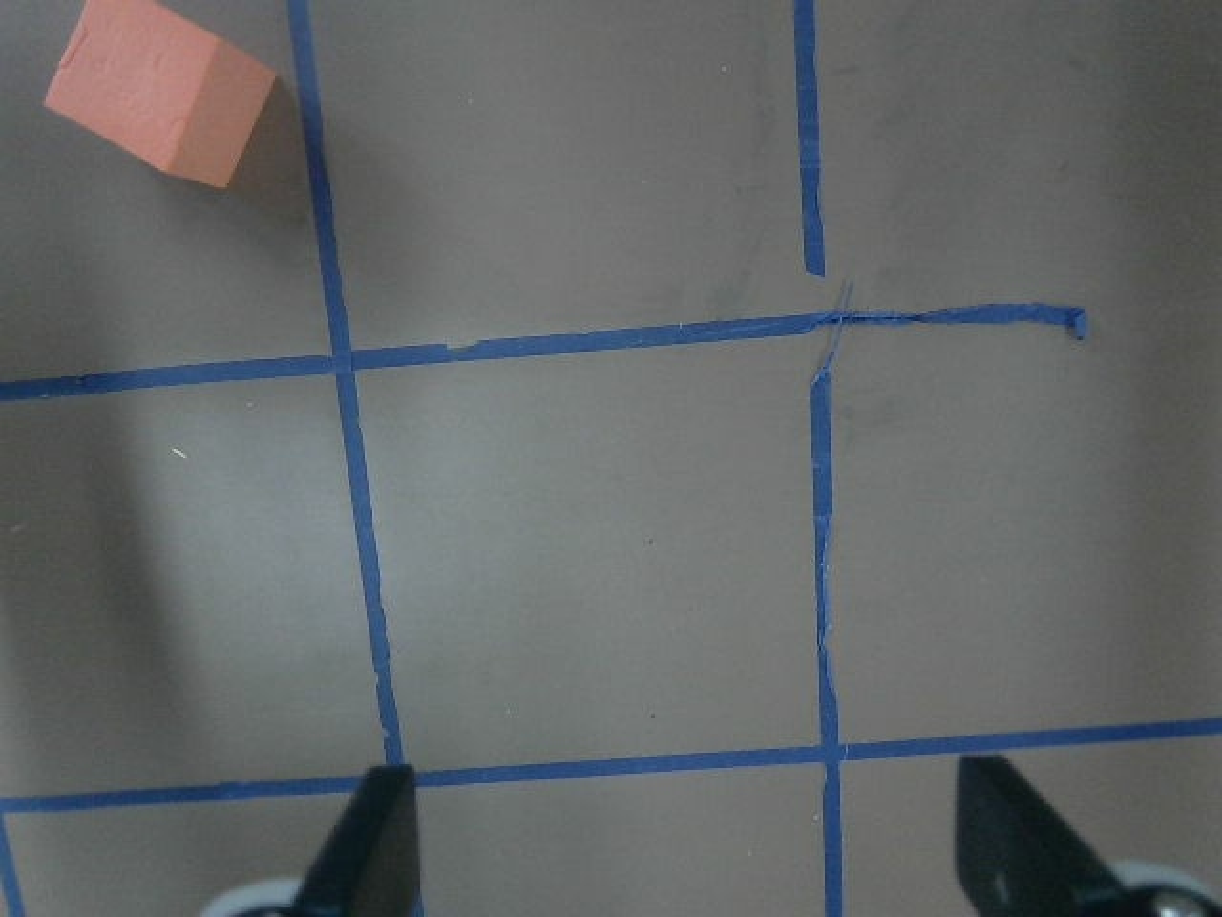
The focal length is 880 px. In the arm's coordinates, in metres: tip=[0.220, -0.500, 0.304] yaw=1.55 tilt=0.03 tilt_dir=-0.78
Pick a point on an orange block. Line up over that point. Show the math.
Orange block: at (146, 77)
Going straight down, the gripper lands at: (652, 499)
Error right in the image ≈ -0.216 m
Error up in the image ≈ 0.198 m
Image right, in the arm's axes = (cos(yaw), sin(yaw)) = (cos(1.55), sin(1.55)) = (0.021, 1.000)
Image up, in the arm's axes = (-sin(yaw), cos(yaw)) = (-1.000, 0.021)
Move = error right * image right + error up * image up = -0.216 * (0.021, 1.000) + 0.198 * (-1.000, 0.021) = (-0.203, -0.212) m
New position = tip + move = (0.220, -0.500) + (-0.203, -0.212) = (0.017, -0.712) m
Distance to move = sqrt((-0.203)^2 + (-0.212)^2) = 0.294 m
Lined up before moving (within 0.02 m)? 0.294 >= 0.02, so no
